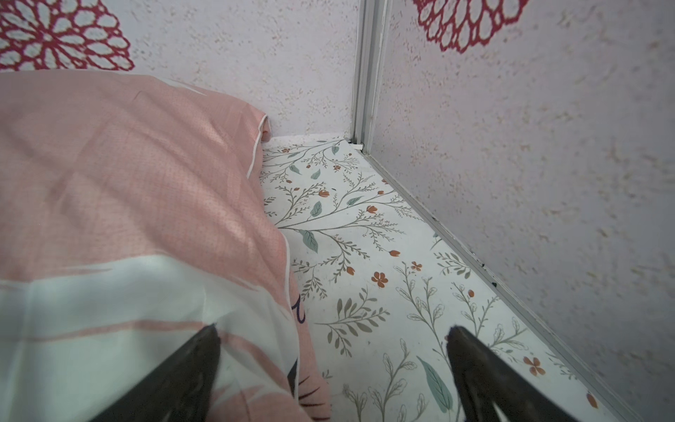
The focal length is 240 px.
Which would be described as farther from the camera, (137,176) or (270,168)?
(270,168)

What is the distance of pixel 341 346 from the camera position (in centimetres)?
19.7

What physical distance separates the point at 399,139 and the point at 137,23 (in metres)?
0.427

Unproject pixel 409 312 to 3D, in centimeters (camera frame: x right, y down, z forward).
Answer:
(7.0, 9.1, 22.1)

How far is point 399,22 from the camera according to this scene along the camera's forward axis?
1.224 feet

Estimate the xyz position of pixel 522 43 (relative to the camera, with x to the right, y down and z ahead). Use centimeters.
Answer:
(18.5, -15.0, 23.1)

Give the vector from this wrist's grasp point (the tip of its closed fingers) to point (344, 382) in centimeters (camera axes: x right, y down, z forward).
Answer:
(0.6, 7.2, 8.3)

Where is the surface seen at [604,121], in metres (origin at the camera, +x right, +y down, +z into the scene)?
(0.221, -0.065, 0.193)

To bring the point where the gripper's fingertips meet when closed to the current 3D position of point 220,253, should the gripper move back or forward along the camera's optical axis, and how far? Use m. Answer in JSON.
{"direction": "forward", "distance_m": 0.053}

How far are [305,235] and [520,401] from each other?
0.244 m

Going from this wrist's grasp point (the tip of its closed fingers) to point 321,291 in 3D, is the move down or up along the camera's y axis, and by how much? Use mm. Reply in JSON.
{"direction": "down", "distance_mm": 27}

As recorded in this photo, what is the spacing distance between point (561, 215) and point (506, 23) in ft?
0.621

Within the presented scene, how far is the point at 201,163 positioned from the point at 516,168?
0.324m

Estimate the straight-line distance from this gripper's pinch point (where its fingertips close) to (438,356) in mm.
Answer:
144

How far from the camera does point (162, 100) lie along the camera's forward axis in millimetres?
269

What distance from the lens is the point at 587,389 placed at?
180 mm

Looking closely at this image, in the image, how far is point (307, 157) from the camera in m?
0.430

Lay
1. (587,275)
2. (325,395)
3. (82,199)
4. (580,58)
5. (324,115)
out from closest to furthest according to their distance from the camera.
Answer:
(82,199), (325,395), (580,58), (587,275), (324,115)

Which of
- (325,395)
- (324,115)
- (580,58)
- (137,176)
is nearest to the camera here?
(137,176)

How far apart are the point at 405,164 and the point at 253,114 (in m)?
0.285

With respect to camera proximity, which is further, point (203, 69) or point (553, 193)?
point (203, 69)

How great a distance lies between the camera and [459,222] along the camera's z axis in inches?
13.77

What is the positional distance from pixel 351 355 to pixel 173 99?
32.1 centimetres

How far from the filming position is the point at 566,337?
25.1 cm

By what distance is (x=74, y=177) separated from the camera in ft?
0.428

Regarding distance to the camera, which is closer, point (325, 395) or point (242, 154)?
point (325, 395)

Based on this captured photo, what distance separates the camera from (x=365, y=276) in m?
0.248
